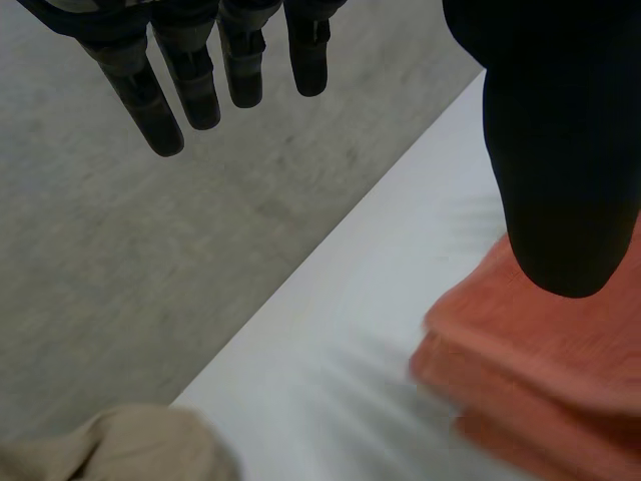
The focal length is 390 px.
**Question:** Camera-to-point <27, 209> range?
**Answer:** 51.5 cm

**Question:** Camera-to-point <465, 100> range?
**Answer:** 76.7 cm

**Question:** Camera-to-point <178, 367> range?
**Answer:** 60.4 cm

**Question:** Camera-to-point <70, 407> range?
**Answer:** 54.4 cm

